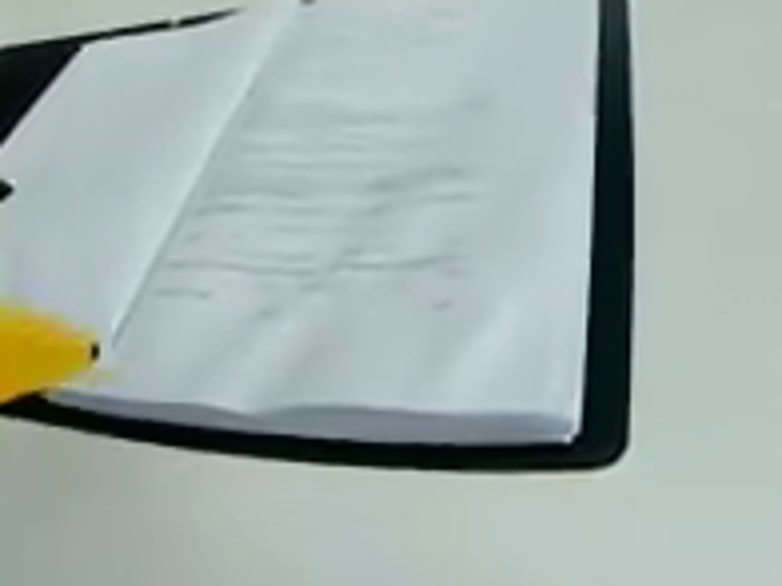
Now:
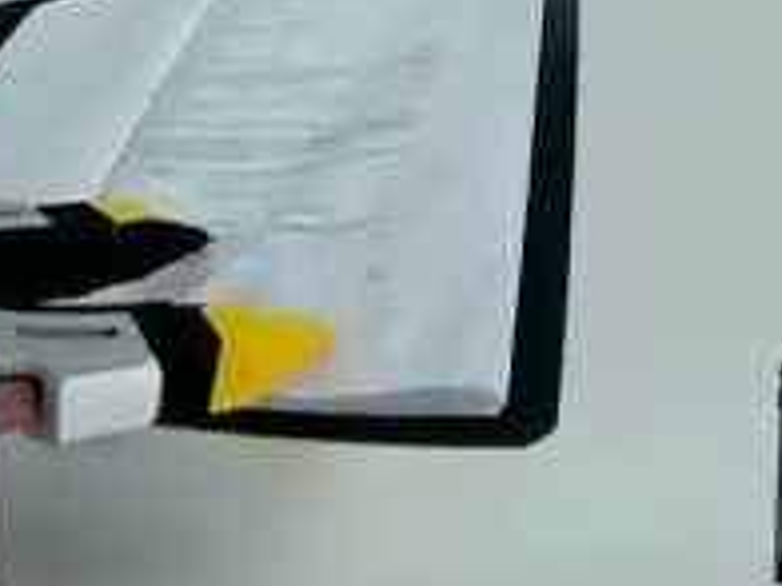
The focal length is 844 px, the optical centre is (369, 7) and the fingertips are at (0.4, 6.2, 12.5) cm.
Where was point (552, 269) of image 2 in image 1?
[617, 304]
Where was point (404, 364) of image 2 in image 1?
[476, 394]
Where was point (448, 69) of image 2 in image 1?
[507, 115]
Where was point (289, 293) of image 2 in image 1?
[360, 326]
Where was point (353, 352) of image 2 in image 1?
[425, 383]
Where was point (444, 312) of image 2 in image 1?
[514, 345]
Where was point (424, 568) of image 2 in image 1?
[498, 583]
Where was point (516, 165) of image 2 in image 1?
[578, 206]
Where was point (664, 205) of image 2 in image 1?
[717, 245]
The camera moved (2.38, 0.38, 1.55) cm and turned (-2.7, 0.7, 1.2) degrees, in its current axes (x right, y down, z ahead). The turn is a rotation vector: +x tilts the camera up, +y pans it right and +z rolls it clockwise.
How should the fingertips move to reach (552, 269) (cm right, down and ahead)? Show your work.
Same point in image 1: (617, 304)
Lens distortion: too large to triangulate
Depth by eye ≈ 25.9 cm
Right of the camera ≈ 5.9 cm
Down from the camera ≈ 8.5 cm
Offset = (right, down, depth) − fingertips = (5.9, 8.5, 25.9) − (0.4, 6.2, 12.5) = (5.5, 2.3, 13.4) cm
Would the fingertips close on that exact spot? no
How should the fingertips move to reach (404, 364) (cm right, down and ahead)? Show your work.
Same point in image 1: (476, 394)
Lens distortion: too large to triangulate
Depth by eye ≈ 23.4 cm
Right of the camera ≈ 1.1 cm
Down from the camera ≈ 10.6 cm
Offset = (right, down, depth) − fingertips = (1.1, 10.6, 23.4) − (0.4, 6.2, 12.5) = (0.7, 4.4, 10.9) cm
Would the fingertips close on that exact spot? no
